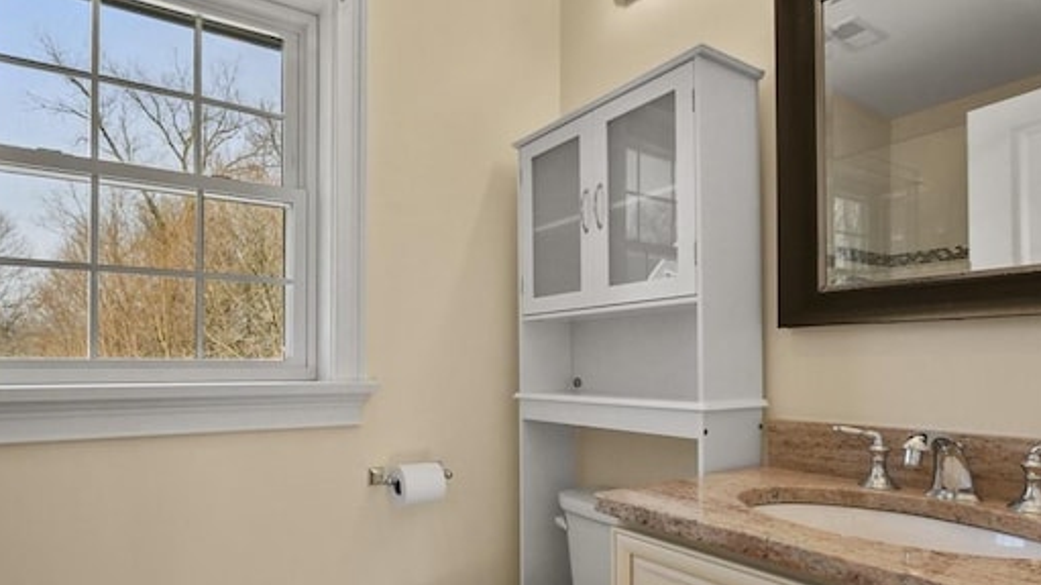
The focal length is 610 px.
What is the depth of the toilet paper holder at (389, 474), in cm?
168.3
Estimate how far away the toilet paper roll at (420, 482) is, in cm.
165.6
